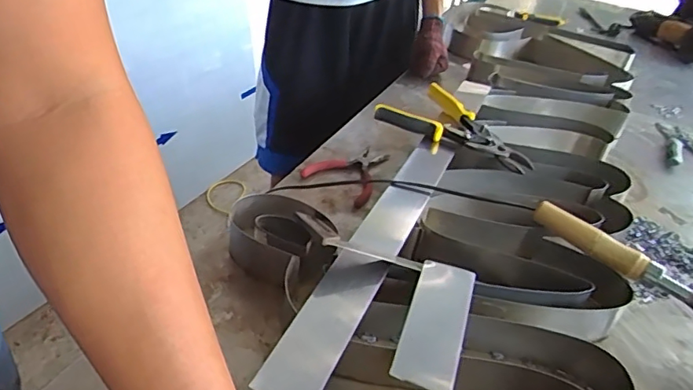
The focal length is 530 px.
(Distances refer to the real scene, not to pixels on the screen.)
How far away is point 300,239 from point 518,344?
24.0cm

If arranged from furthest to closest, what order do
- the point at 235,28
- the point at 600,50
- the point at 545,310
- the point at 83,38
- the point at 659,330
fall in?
the point at 235,28 > the point at 600,50 > the point at 659,330 > the point at 545,310 > the point at 83,38

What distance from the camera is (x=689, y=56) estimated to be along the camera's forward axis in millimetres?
1512

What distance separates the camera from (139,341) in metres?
0.269

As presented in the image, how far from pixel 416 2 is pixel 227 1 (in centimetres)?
102.6

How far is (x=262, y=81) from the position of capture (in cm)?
116.0

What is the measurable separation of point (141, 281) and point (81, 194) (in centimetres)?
5.5

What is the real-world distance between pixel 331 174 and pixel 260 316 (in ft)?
0.954

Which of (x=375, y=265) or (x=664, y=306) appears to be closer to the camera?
(x=375, y=265)

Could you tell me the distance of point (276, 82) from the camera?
1.140 meters

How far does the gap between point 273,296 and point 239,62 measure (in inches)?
63.27

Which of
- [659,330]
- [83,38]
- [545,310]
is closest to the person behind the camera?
[83,38]

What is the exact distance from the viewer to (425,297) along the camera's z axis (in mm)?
514

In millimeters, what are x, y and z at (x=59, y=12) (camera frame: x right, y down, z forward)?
(-139, -88, 250)

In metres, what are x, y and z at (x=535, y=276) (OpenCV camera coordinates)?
(0.203, 0.088, 0.592)

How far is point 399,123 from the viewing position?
0.805 metres

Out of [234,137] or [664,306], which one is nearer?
[664,306]

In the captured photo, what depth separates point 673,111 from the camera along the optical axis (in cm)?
123.6

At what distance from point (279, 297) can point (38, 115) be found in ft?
1.061

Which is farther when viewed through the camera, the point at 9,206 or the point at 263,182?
the point at 263,182

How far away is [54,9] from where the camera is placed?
247mm

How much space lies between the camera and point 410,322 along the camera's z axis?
48.9cm

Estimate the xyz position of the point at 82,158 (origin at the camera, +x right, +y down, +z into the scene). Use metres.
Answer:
(-0.137, -0.019, 0.270)
